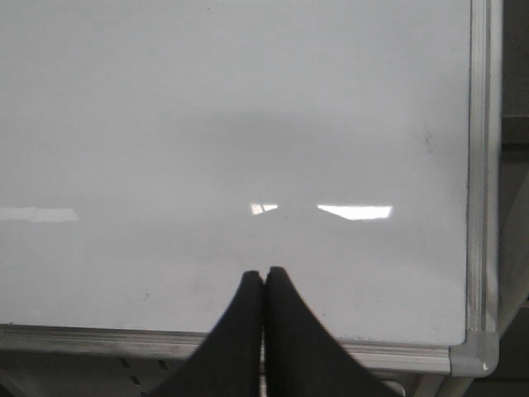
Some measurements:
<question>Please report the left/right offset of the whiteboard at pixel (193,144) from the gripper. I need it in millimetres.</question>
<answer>From here, 51 millimetres to the left.</answer>
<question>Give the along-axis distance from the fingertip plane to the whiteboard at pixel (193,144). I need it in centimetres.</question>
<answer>The whiteboard at pixel (193,144) is 18.3 centimetres ahead.</answer>
